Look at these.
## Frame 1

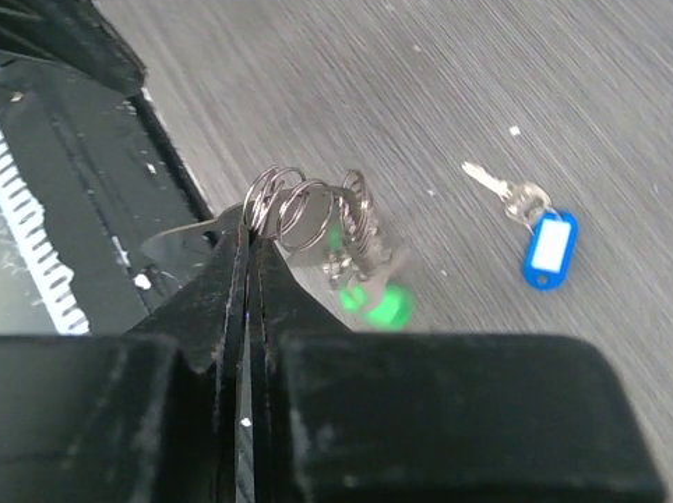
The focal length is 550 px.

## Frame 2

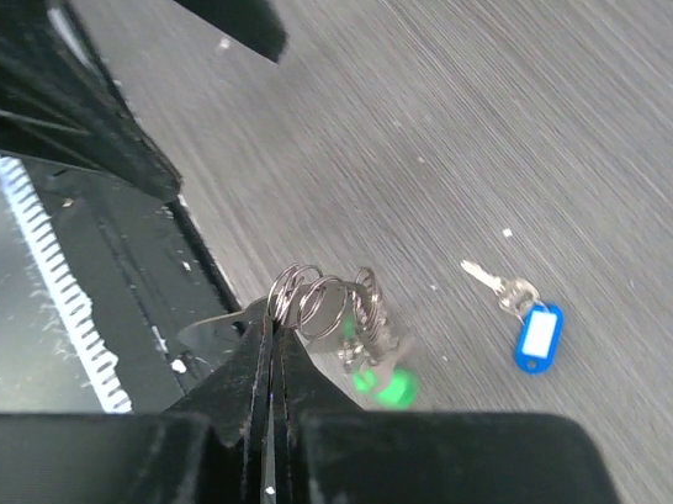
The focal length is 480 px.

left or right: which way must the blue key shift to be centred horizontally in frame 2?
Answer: left
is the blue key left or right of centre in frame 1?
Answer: right
